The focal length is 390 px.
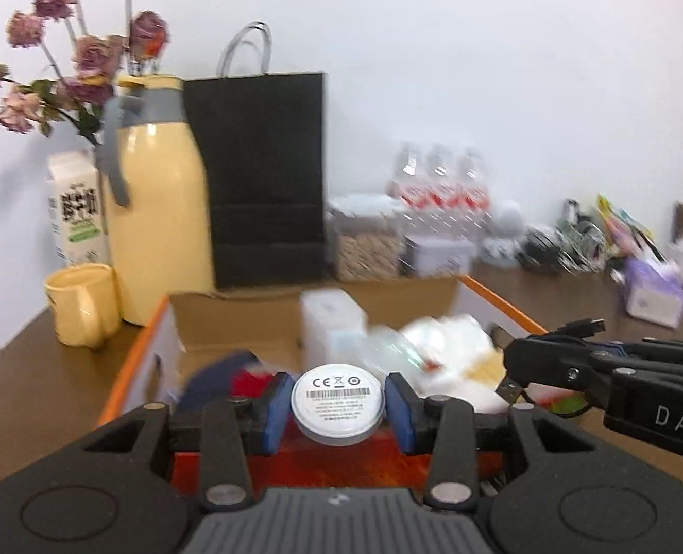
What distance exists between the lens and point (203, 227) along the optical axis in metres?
0.49

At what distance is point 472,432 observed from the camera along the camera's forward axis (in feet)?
0.28

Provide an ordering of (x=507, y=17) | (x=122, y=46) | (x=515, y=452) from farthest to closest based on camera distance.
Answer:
(x=507, y=17) → (x=122, y=46) → (x=515, y=452)

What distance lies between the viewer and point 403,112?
0.67 m

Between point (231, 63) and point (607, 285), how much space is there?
819 mm

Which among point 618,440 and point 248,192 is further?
point 248,192

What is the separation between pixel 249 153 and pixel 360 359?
1.346ft

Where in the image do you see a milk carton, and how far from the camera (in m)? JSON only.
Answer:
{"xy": [76, 210], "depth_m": 0.465}

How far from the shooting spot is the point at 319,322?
302mm

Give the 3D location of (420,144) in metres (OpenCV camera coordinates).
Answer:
(0.149, -0.252, 0.693)

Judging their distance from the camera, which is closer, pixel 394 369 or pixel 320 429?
pixel 320 429

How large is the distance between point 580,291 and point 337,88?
56.9 centimetres

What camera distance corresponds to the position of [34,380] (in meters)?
0.31

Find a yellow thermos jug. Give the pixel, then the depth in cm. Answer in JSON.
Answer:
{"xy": [157, 201], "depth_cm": 41.6}

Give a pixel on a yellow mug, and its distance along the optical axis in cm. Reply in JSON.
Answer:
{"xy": [83, 301], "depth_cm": 36.0}

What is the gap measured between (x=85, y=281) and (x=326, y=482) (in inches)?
16.90

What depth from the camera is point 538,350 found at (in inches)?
6.03

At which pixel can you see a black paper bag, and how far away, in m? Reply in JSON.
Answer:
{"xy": [265, 180], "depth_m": 0.566}

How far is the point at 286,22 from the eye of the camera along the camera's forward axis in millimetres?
581

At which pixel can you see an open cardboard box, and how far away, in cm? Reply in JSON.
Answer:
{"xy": [239, 310], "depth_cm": 39.3}

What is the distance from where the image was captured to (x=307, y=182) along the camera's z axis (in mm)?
572

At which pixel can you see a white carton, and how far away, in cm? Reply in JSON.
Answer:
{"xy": [333, 324], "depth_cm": 29.9}

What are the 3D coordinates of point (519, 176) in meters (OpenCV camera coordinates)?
(0.380, -0.218, 0.743)
